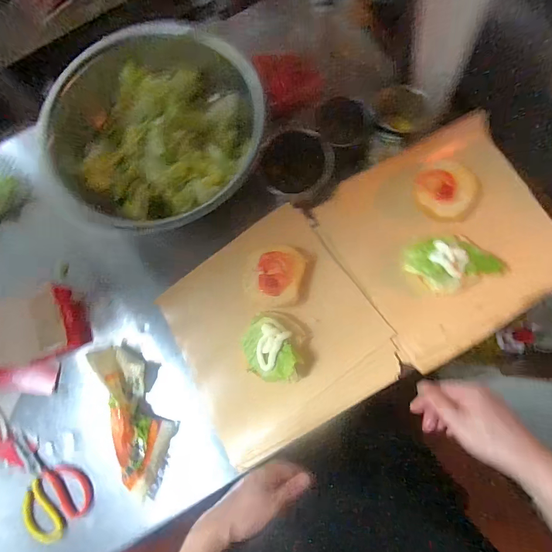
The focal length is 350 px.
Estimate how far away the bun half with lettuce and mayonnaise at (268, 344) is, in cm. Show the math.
Endpoints: (270, 314), (271, 382)
Physical size ~ 11.0 cm
Apparent size = sqrt((271 - 270)**2 + (382 - 314)**2) = 68 px
Depth = focal length * physical size / apparent size = 350 * 11.0 / 68 = 56.6 cm
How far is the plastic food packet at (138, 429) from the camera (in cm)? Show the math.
Endpoints: (109, 344), (153, 499)
Physical size ~ 26.3 cm
Apparent size = sqrt((153 - 109)**2 + (499 - 344)**2) = 161 px
Depth = focal length * physical size / apparent size = 350 * 26.3 / 161 = 57.2 cm
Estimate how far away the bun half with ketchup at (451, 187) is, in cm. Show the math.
Endpoints: (414, 191), (481, 191)
Physical size ~ 11.6 cm
Apparent size = 481 - 414 = 67 px
Depth = focal length * physical size / apparent size = 350 * 11.6 / 67 = 60.6 cm
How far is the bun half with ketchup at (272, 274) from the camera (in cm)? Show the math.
Endpoints: (243, 277), (304, 277)
Physical size ~ 10.4 cm
Apparent size = 304 - 243 = 61 px
Depth = focal length * physical size / apparent size = 350 * 10.4 / 61 = 59.7 cm
